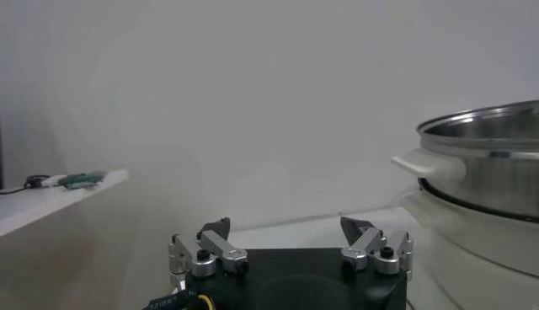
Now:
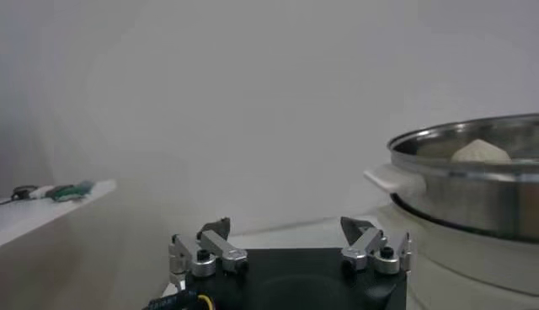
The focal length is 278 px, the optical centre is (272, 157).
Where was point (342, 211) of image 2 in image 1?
[359, 203]
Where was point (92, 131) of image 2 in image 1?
[103, 121]
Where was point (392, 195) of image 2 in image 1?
[421, 182]
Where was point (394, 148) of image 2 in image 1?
[425, 131]
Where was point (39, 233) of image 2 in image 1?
[51, 224]
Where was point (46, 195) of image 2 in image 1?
[59, 183]
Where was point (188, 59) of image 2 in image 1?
[201, 45]
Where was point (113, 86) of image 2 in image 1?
[124, 74]
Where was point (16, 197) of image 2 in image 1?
[28, 185]
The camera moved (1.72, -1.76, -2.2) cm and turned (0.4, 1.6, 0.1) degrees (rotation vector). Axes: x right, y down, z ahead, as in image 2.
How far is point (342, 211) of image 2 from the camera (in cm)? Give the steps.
In image 1: (359, 203)
Lens distortion: small
With the camera's turn undone = (359, 203) rotated by (-0.4, -1.6, -0.1) degrees = (351, 204)
Disparity in x = 351 - 342 = 9 px, too small to triangulate
Depth: about 69.7 cm
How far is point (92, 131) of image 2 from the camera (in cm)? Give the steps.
In image 1: (103, 121)
Lens distortion: small
With the camera's turn undone = (103, 121) rotated by (-0.4, -1.6, -0.1) degrees = (92, 123)
Disparity in y = 123 - 131 = -8 px, too small to triangulate
Depth: about 65.8 cm
